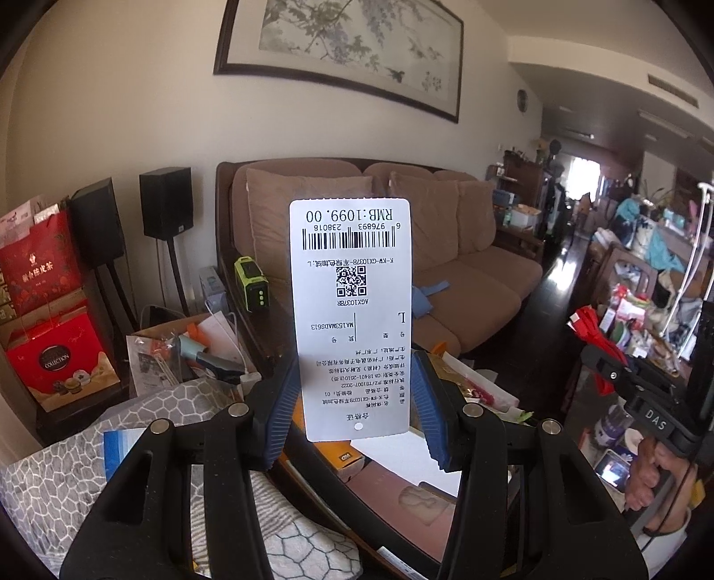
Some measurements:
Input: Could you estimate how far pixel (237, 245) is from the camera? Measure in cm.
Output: 97.6 centimetres
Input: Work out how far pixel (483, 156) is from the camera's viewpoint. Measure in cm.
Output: 212.2 centimetres
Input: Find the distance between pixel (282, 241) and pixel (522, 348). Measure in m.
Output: 1.539 metres
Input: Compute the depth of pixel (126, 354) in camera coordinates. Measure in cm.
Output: 60.2 centimetres
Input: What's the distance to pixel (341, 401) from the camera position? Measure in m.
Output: 0.114 metres
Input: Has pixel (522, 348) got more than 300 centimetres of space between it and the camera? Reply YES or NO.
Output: NO
